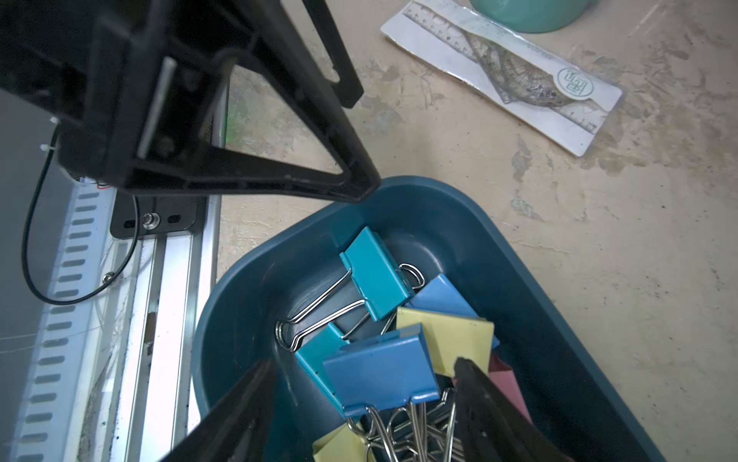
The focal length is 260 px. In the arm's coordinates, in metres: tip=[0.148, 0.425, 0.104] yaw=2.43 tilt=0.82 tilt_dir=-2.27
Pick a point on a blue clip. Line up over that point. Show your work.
Blue clip: at (379, 375)
Spot straight below the gripper: (367, 364)
Gap right in the picture ≈ 0.007 m
Gap up in the picture ≈ -0.006 m
Picture right, in the arm's axes = (cos(yaw), sin(yaw)) = (cos(2.43), sin(2.43)) = (-0.757, 0.653)
Picture up, in the arm's axes = (-sin(yaw), cos(yaw)) = (-0.653, -0.757)
Move = gap right × picture right + gap up × picture up = 0.007 × (-0.757, 0.653) + (-0.006) × (-0.653, -0.757) = (-0.001, 0.009) m
Target = tip + move = (0.148, 0.425) + (-0.001, 0.009) = (0.147, 0.434) m
Distance to move = √((-0.001)² + 0.009²) = 0.009 m
Lined up before moving (within 0.02 m)? 0.009 < 0.02, so yes
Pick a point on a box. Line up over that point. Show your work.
Box: at (439, 208)
Spot straight below the gripper: (367, 364)
Gap right in the picture ≈ 0.043 m
Gap up in the picture ≈ 0.079 m
Picture right, in the arm's axes = (cos(yaw), sin(yaw)) = (cos(2.43), sin(2.43)) = (-0.757, 0.653)
Picture up, in the arm's axes = (-sin(yaw), cos(yaw)) = (-0.653, -0.757)
Move = gap right × picture right + gap up × picture up = 0.043 × (-0.757, 0.653) + 0.079 × (-0.653, -0.757) = (-0.084, -0.032) m
Target = tip + move = (0.148, 0.425) + (-0.084, -0.032) = (0.064, 0.393) m
Distance to move = √((-0.084)² + (-0.032)²) = 0.090 m
Lined up before moving (within 0.02 m)? 0.090 ≥ 0.02, so no
